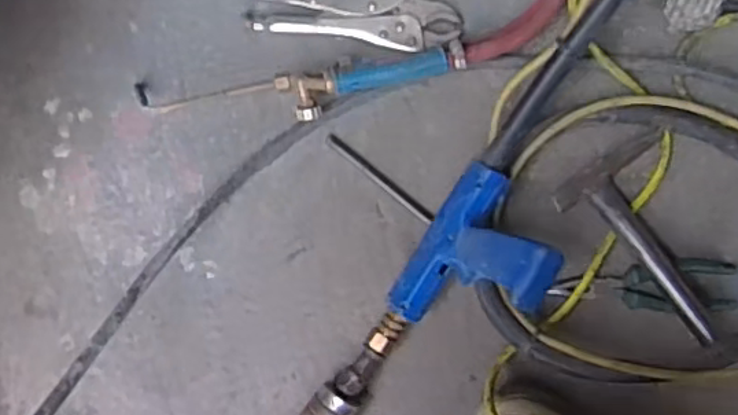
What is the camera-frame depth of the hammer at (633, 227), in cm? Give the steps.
Edge pixels: (648, 130), (707, 348)
True span parallel to the image plane ≈ 22.0 cm
Span in the image = √((707 − 648)² + (348 − 130)²) = 226 px
Focal length ≈ 760 px
Depth = focal length × true span / span in the image = 760 × 22.0 / 226 = 74.0 cm
